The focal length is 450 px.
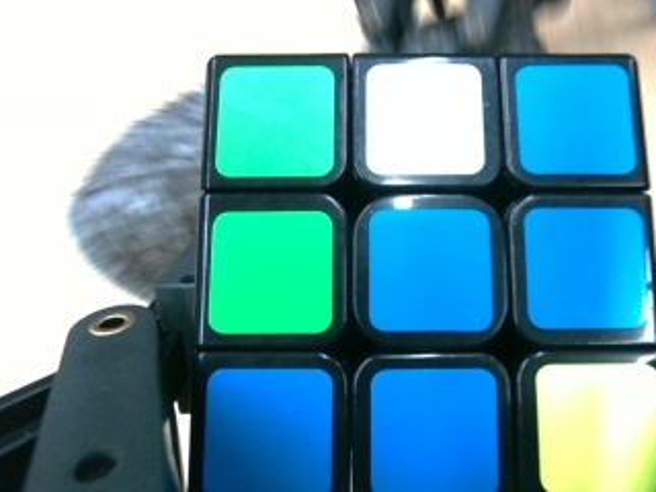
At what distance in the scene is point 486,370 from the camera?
65mm

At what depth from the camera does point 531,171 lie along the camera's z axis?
68 mm

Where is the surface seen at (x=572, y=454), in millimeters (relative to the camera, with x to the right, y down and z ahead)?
(37, 31, 63)

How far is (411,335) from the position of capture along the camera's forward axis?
6.7 cm

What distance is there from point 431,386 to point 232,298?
0.03 meters

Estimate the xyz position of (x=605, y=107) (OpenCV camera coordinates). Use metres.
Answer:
(0.046, -0.023, 0.069)

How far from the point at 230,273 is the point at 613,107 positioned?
68 mm

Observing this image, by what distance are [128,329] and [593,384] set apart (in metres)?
0.07

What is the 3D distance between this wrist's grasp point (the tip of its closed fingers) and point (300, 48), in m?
0.25

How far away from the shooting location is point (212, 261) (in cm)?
7.2

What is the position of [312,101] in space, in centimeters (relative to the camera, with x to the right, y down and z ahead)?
(-0.2, -2.4, 7.4)

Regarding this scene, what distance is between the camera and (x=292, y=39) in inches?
12.49

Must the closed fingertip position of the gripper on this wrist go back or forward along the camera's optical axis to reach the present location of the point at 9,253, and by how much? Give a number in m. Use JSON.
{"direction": "forward", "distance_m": 0.166}

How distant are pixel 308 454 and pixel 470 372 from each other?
0.090 ft

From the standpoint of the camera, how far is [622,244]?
2.59 inches

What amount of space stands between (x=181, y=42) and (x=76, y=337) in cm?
33.2

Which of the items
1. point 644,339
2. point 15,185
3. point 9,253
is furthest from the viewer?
point 15,185

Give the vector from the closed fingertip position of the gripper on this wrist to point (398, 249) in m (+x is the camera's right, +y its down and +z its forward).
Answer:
(-0.009, -0.002, -0.042)

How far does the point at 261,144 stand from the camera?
74 millimetres

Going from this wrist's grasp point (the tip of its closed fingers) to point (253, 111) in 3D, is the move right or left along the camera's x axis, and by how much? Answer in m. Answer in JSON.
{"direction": "left", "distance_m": 0.032}

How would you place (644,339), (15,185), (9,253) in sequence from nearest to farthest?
(644,339)
(9,253)
(15,185)

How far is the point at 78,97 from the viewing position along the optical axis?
343 millimetres

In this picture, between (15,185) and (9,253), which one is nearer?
(9,253)

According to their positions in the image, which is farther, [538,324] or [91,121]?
[91,121]

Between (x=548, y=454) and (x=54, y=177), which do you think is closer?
(x=548, y=454)

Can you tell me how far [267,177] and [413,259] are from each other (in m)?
0.03

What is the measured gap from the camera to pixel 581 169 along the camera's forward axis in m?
0.07
